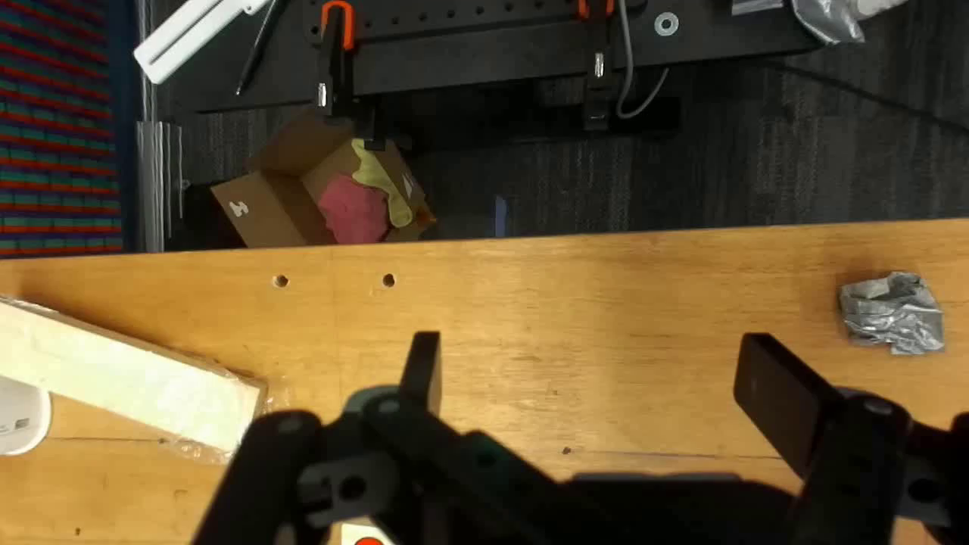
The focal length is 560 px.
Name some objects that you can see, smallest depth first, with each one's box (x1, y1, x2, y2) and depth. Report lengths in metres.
1. crumpled silver tape: [839, 272, 945, 355], 0.298 m
2. light wooden block: [0, 298, 264, 451], 0.390 m
3. clear plastic bag: [159, 359, 291, 465], 0.401 m
4. white plastic container: [0, 377, 51, 456], 0.432 m
5. cardboard box: [212, 109, 433, 248], 1.111 m
6. yellow cloth: [352, 139, 414, 228], 1.215 m
7. red cloth: [318, 174, 390, 244], 1.225 m

